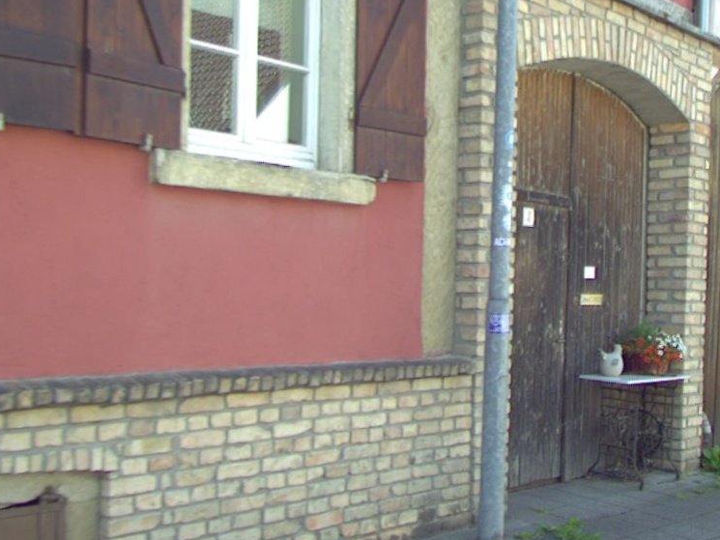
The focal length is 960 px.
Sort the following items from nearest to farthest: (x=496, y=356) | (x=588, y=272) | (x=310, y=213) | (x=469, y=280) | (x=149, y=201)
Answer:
1. (x=149, y=201)
2. (x=310, y=213)
3. (x=496, y=356)
4. (x=469, y=280)
5. (x=588, y=272)

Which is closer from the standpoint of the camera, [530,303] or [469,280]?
[469,280]

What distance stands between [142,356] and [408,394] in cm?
163

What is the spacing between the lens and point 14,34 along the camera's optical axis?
11.7ft

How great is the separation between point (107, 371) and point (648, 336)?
4650mm

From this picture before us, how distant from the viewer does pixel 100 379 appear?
12.6ft

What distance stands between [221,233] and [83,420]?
42.7 inches

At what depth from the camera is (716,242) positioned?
28.7 ft

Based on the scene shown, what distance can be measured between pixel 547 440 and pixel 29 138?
436cm

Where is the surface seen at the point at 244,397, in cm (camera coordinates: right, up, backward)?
(-53, -56, -436)

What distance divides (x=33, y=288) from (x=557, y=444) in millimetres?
4305

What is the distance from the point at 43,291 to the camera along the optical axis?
3.74m

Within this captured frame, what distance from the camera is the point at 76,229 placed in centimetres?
385

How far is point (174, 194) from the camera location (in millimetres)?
4189

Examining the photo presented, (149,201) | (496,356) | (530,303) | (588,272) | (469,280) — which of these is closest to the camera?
(149,201)

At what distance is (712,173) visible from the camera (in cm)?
868

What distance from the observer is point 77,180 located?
386cm

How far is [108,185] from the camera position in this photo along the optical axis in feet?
13.0

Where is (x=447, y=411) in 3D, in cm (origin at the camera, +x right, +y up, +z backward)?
(49, -77, -539)

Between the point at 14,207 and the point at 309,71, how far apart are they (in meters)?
1.87

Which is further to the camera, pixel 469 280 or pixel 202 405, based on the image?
pixel 469 280

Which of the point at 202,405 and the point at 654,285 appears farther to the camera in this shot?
the point at 654,285

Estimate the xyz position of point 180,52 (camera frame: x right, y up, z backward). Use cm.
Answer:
(-78, 90, -414)
